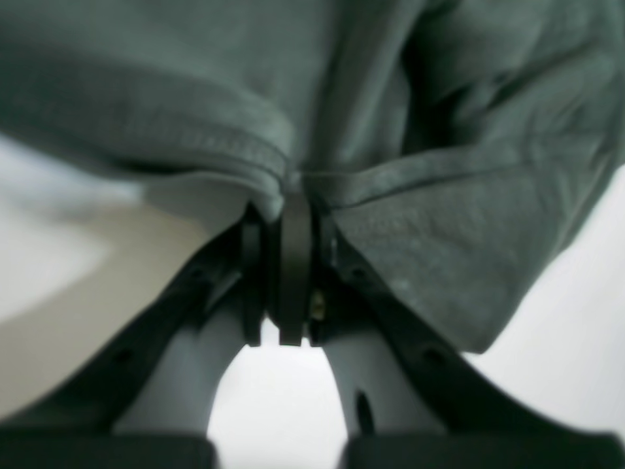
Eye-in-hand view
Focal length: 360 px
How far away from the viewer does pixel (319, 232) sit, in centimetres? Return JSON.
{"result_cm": 9.7}
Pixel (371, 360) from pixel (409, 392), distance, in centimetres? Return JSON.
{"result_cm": 1.5}
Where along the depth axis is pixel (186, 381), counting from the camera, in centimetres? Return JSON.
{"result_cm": 6.9}
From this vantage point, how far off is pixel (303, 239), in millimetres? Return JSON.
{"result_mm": 93}
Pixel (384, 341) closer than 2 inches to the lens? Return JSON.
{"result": false}
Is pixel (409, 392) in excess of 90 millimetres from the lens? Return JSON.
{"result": false}
